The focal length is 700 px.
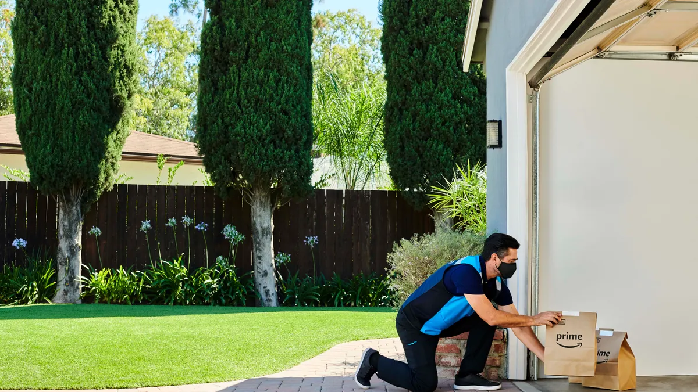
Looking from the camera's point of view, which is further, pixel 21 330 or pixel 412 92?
pixel 412 92

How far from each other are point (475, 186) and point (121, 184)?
621cm

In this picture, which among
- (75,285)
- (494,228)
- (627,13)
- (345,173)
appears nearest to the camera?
(627,13)

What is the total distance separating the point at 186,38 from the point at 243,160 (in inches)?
854

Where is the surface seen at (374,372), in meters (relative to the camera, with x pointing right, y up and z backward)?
(0.18, -1.29, -5.07)

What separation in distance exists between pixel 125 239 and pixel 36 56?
316 cm

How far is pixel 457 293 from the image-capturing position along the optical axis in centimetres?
472

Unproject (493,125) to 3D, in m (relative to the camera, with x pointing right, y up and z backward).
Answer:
(1.19, 0.58, -5.74)

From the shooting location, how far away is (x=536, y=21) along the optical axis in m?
4.83

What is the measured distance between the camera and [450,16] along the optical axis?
12.2 metres

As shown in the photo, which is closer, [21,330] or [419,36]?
[21,330]

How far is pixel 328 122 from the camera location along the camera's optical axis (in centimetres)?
1472

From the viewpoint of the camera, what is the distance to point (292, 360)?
617 cm

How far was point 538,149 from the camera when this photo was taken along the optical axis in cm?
537

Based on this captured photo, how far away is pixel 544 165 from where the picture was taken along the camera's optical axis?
18.1ft

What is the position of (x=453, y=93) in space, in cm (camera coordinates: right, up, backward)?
(182, 178, -1206)

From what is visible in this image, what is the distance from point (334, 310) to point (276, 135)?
10.1ft

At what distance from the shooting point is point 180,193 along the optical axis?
11.8m

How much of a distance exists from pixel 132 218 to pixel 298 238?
2.79 metres

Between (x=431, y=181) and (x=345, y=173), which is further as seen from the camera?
(x=345, y=173)

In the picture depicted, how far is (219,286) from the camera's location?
1114 cm

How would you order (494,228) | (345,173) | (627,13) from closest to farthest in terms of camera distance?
(627,13) → (494,228) → (345,173)

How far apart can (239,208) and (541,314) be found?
26.2ft
